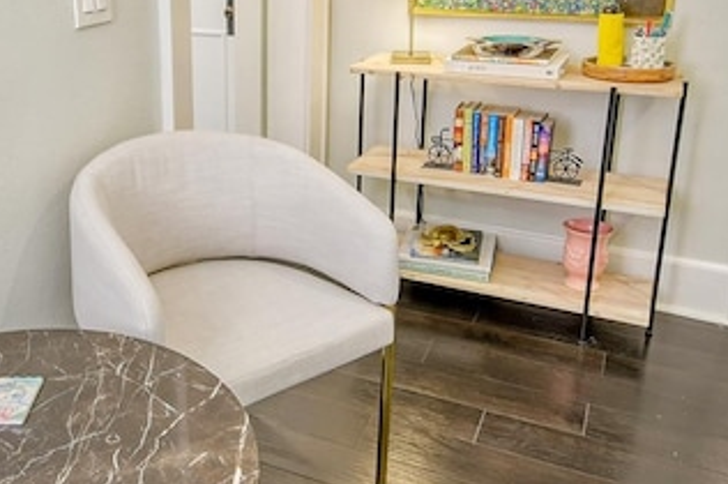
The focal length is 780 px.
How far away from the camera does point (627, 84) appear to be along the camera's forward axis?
2.51m

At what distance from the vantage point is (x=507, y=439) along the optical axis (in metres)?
2.23

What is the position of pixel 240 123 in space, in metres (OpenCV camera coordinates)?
(-0.51, -0.49, 3.19)

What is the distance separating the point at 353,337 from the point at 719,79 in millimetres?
1689

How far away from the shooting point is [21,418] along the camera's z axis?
3.59 ft

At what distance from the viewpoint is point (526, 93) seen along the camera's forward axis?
2896mm

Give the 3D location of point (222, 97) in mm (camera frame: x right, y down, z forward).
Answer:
(-600, -610, 3230)

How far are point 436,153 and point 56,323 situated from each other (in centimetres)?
156

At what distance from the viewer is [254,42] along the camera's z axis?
3.03m

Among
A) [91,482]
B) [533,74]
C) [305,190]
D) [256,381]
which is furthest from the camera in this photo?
[533,74]

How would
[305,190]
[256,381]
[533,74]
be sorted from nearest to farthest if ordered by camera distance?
[256,381], [305,190], [533,74]

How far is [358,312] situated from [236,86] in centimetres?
166

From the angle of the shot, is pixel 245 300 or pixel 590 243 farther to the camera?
pixel 590 243

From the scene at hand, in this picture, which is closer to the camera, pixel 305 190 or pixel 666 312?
pixel 305 190

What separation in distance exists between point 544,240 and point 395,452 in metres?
1.24

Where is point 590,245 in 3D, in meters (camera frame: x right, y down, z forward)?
(0.71, 0.00, 2.72)

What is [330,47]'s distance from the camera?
3052 mm

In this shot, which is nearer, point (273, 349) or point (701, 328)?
point (273, 349)

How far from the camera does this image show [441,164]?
2.84 metres

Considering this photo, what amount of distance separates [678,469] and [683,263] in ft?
3.15

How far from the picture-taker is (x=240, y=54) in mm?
3066

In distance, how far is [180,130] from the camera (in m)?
1.96

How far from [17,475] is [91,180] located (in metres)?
0.74
